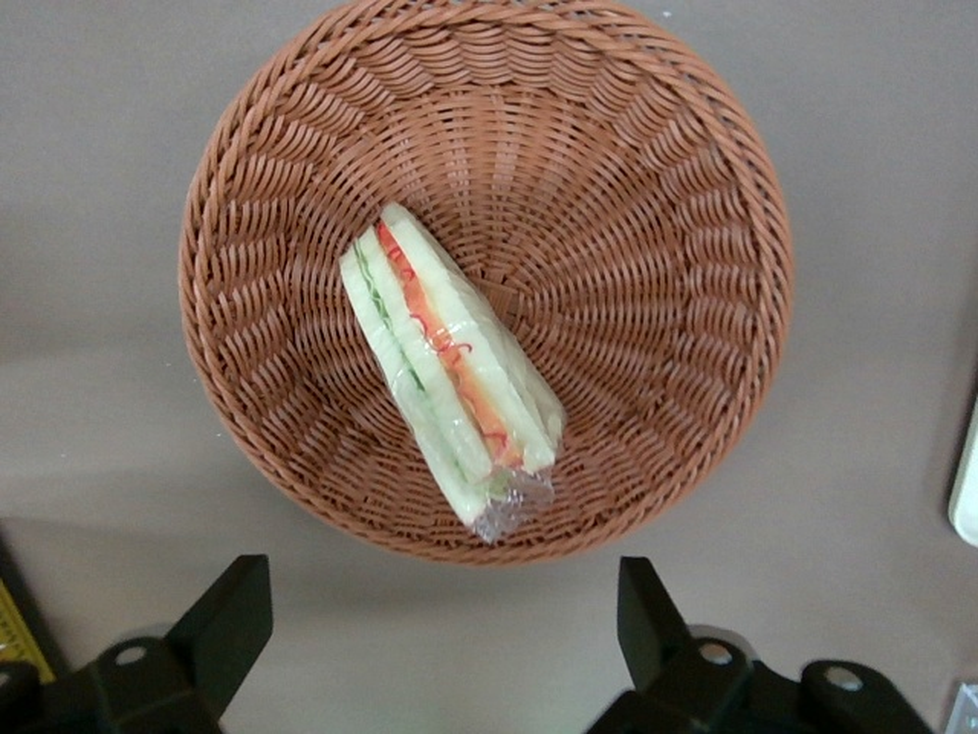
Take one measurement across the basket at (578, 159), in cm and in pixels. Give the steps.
Physical size ≈ 28.6 cm
Opposite edges: (179, 282), (790, 282)
Apparent size = 790 - 179 = 611 px
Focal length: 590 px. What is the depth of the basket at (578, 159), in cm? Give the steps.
Depth = focal length × physical size / apparent size = 590 × 28.6 / 611 = 27.6 cm
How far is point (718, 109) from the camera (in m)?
0.245
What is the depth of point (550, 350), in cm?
33.6
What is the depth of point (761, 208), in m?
0.259
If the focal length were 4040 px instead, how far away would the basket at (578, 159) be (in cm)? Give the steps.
Depth = focal length × physical size / apparent size = 4040 × 28.6 / 611 = 189.1 cm
